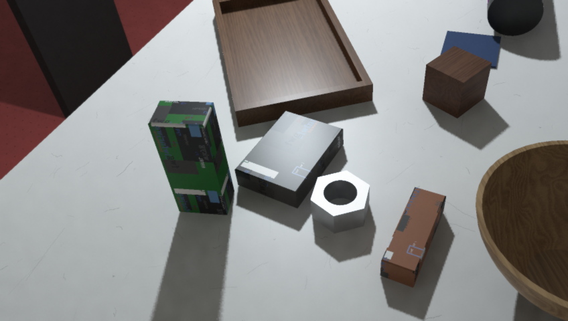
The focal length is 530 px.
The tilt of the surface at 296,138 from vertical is 90 deg.
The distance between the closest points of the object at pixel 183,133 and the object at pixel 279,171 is 0.7 centimeters.
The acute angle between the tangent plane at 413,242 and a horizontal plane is 0 deg.
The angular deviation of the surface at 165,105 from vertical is 90 deg.
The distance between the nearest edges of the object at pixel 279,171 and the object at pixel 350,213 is 0.8 centimeters.
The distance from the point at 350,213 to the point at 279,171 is 6.7 centimeters.
